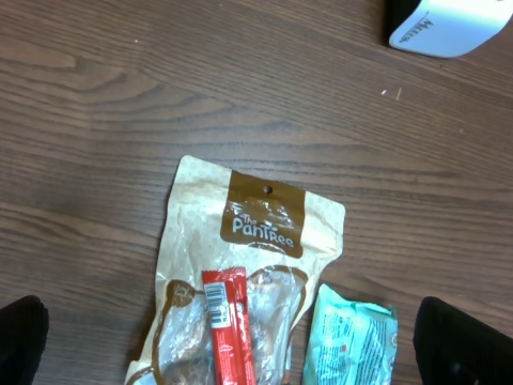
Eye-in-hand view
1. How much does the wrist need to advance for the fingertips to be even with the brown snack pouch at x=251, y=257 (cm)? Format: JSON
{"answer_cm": 14.9}
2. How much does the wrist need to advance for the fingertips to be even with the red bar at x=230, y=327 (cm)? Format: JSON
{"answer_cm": 11.8}
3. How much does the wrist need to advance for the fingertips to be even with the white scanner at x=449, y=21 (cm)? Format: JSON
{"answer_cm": 25.8}
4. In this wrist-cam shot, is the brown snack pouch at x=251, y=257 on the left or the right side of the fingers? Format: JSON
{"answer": "right"}
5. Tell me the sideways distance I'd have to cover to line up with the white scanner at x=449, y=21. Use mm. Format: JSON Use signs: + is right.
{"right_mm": 190}
